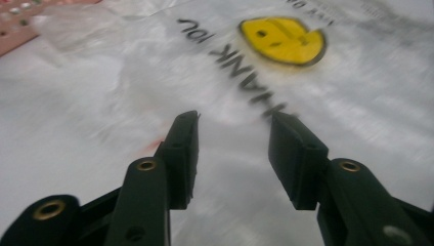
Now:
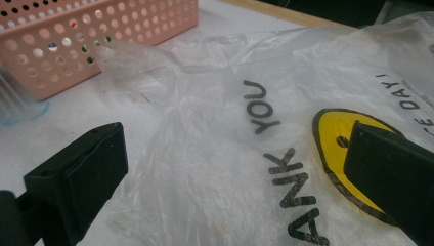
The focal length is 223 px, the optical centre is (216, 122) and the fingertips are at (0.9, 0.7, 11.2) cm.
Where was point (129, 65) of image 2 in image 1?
[70, 27]
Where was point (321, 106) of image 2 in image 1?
[241, 19]
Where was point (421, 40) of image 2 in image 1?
out of view
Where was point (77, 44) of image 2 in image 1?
[6, 7]
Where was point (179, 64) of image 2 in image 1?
[119, 16]
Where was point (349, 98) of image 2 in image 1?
[259, 12]
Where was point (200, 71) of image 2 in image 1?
[139, 18]
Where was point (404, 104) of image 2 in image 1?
[296, 5]
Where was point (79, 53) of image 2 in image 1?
[11, 16]
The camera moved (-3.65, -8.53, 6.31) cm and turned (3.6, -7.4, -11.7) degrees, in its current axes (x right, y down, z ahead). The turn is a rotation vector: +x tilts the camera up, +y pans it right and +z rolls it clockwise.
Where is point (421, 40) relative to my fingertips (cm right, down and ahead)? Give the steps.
Same point in image 1: out of view, so can't triangulate
Depth by eye ≈ 23.7 cm
Right of the camera = (x − centre x) × depth / focal length = (421 − 216) × 23.7 / 223 = 21.8 cm
Down from the camera = (y − centre y) × depth / focal length = (40 − 122) × 23.7 / 223 = -8.7 cm
Offset = (right, down, depth) − fingertips = (21.8, -8.7, 23.7) − (0.9, 0.7, 11.2) = (20.9, -9.4, 12.5) cm
Would closing now pinch that exact spot? no
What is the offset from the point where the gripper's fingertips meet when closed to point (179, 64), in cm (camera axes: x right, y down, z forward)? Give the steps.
Same point in image 1: (119, 16)
Lens distortion: small
With the camera's turn undone = (119, 16) rotated by (-3.6, 7.4, 11.7) degrees = (174, 23)
Parallax in y = 23 − 64 = -41 px
Pixels from centre = 23 − 122 = -99 px
Depth = (focal length × move down − pixels from centre × move ahead) / parallax = (223 × (-8.53) − (-99) × 6.31) / (-41) = (-1902.19 − (-624.69)) / (-41) = -1277.5 / (-41) = 31.2 cm
Right of the camera = (x − centre x) × depth / focal length = (179 − 216) × 31.2 / 223 = -5.2 cm
Down from the camera = (y − centre y) × depth / focal length = (64 − 122) × 31.2 / 223 = -8.1 cm
Offset = (right, down, depth) − fingertips = (-5.2, -8.1, 31.2) − (0.9, 0.7, 11.2) = (-6.1, -8.8, 20.0) cm
Would closing now pinch that exact spot? no
